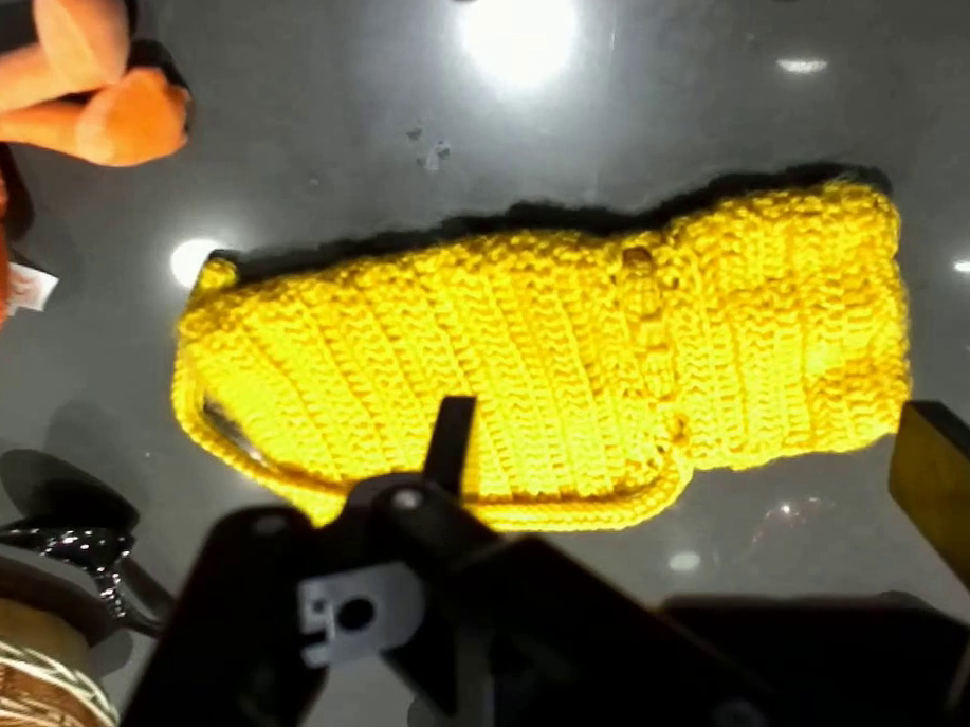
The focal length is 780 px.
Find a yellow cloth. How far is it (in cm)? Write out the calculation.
Pixel: (675, 349)
Opposite edges: (180, 422), (906, 332)
Size in pixels = sqrt((906 - 180)^2 + (422 - 332)^2) = 732 px
Actual size: about 30.8 cm
Depth = focal length * actual size / size in pixels = 780 * 30.8 / 732 = 32.8 cm
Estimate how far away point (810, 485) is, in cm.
41.4
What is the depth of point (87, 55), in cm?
22.4
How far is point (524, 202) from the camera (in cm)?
29.5
